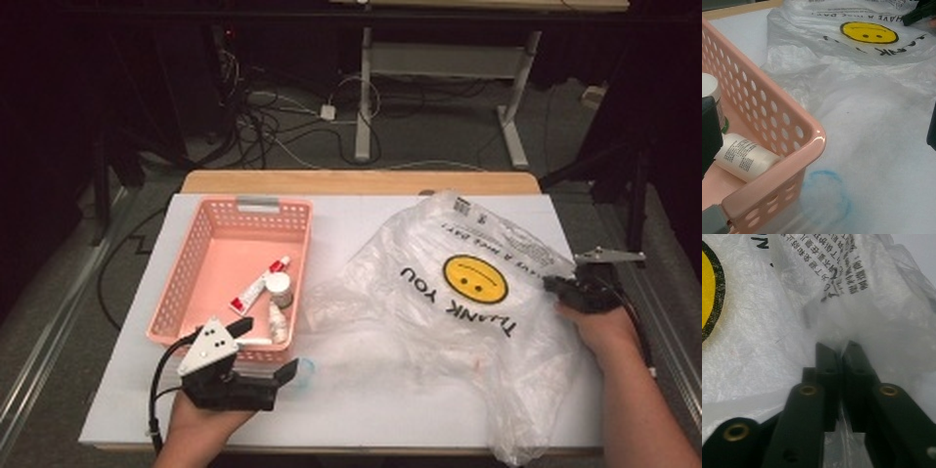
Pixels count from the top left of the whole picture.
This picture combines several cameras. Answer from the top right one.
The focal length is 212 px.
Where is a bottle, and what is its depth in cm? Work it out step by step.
Pixel: (744, 158)
Edges: (736, 175), (753, 143)
Apparent span = √((753 - 736)² + (175 - 143)²) = 36 px
Actual span ≈ 2.9 cm
Distance from the camera = focal length × actual span / apparent span = 212 × 2.9 / 36 = 17.1 cm
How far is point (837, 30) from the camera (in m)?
0.41
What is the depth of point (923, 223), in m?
0.17
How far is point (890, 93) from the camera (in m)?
0.29
